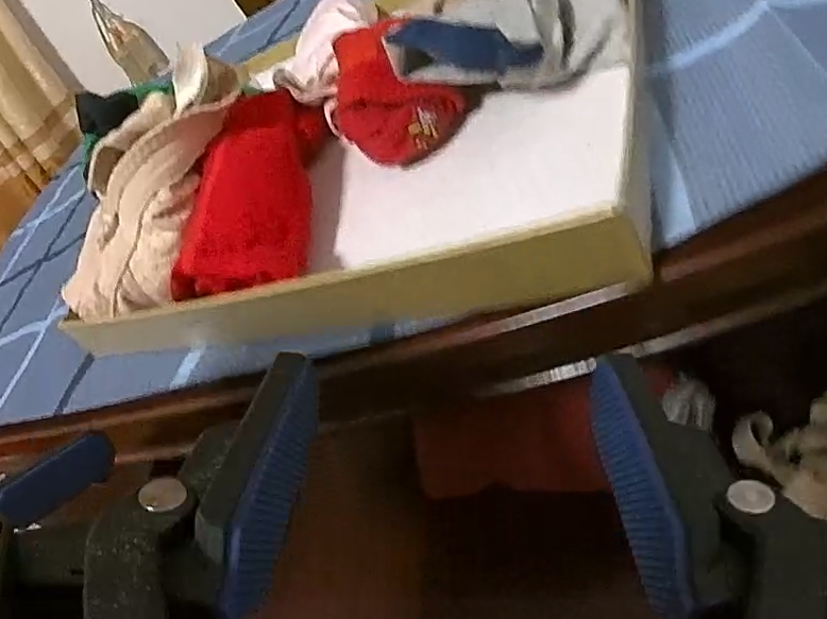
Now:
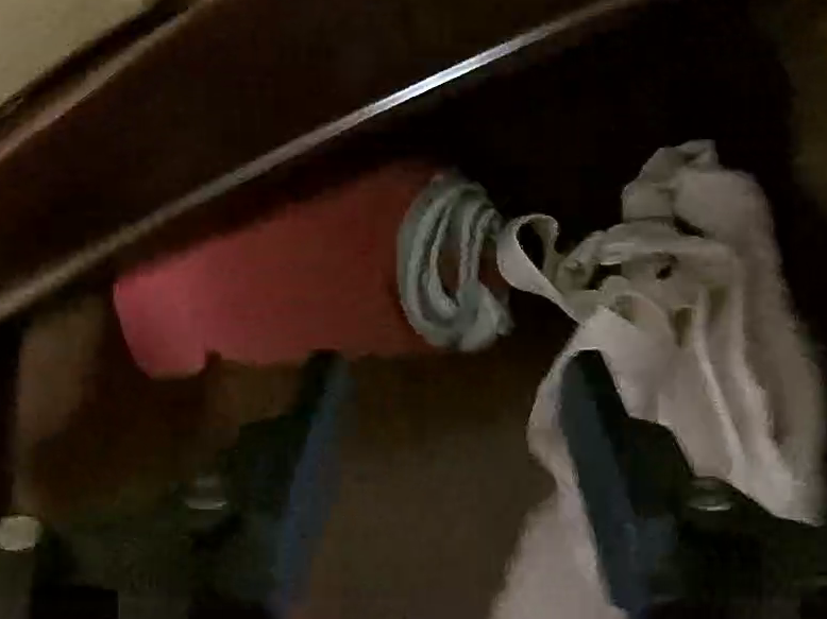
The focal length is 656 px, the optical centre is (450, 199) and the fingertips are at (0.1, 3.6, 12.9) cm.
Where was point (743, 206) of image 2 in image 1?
out of view
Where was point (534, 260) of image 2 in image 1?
[758, 443]
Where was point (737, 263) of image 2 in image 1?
out of view
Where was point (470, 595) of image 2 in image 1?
out of view
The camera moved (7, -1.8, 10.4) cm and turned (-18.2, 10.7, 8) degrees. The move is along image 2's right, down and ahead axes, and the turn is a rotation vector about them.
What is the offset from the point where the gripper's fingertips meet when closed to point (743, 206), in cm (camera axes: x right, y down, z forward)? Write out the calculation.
Same point in image 1: out of view, so can't triangulate
Depth ≈ 16.1 cm
Right of the camera ≈ 7.7 cm
Down from the camera ≈ 0.2 cm
From the fingertips = (right, down, depth) - fingertips = (7.7, 0.2, 16.1) - (0.1, 3.6, 12.9) = (7.6, -3.4, 3.2) cm
Would the fingertips close on that exact spot? no
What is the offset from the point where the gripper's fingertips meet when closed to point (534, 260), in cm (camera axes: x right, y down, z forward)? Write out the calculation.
Same point in image 1: (758, 443)
Lens distortion: too large to triangulate
Depth ≈ 18.6 cm
Right of the camera = (x - centre x) * depth / focal length = (534 - 450) * 18.6 / 656 = 2.4 cm
Down from the camera = (y - centre y) * depth / focal length = (260 - 199) * 18.6 / 656 = 1.7 cm
From the fingertips = (right, down, depth) - fingertips = (2.4, 1.7, 18.6) - (0.1, 3.6, 12.9) = (2.3, -1.9, 5.7) cm
Would the fingertips close on that exact spot? no
